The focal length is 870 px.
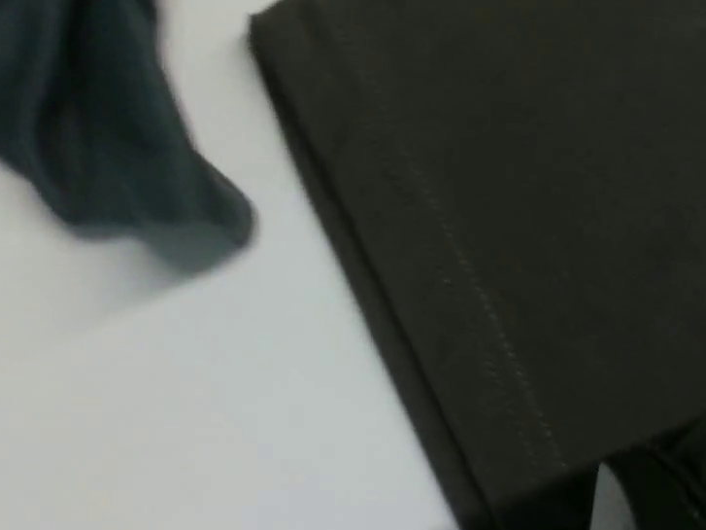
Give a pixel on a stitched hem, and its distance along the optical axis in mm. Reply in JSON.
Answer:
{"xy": [496, 335], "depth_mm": 206}

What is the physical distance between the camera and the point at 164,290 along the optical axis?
0.220m

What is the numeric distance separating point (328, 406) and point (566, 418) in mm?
56

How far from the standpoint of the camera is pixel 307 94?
0.727 ft

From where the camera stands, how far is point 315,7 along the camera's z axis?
22.8cm

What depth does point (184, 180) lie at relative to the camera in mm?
205

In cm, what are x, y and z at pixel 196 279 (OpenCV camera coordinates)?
(-3.9, 0.4, 22.0)

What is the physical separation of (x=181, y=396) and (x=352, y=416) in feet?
0.141

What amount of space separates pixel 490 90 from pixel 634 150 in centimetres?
3.7

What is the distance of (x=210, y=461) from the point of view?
213 millimetres

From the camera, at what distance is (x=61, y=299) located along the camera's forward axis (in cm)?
22.3

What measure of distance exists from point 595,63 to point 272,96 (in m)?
0.080

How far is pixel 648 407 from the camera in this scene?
0.198 metres

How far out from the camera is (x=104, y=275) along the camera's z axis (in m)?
0.222

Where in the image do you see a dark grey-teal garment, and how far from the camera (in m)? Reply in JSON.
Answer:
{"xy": [21, 72], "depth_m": 0.213}

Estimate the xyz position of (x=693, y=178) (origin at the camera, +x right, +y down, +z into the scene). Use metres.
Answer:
(0.080, -0.020, 0.207)
